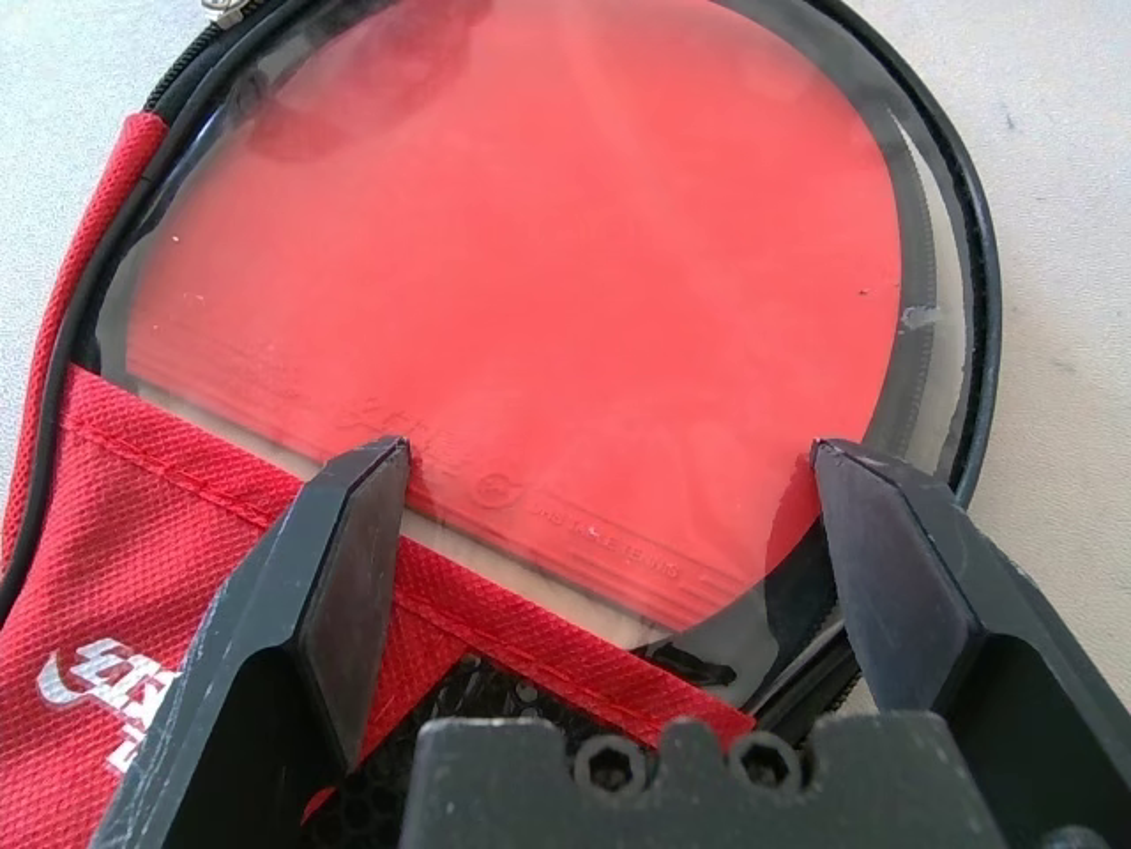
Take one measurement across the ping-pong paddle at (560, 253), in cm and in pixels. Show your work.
Physical span ≈ 14.8 cm
Edges: (266, 114), (874, 402)
Span in the image = √((874 - 266)² + (402 - 114)²) = 673 px
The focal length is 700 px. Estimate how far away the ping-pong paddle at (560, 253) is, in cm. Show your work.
Distance = focal length × physical span / span in the image = 700 × 14.8 / 673 = 15.4 cm
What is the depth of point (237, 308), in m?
0.143
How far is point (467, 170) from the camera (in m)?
0.157
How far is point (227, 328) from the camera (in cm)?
14.2
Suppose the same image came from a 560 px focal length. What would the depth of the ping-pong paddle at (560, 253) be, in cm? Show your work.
Distance = focal length × physical span / span in the image = 560 × 14.8 / 673 = 12.3 cm
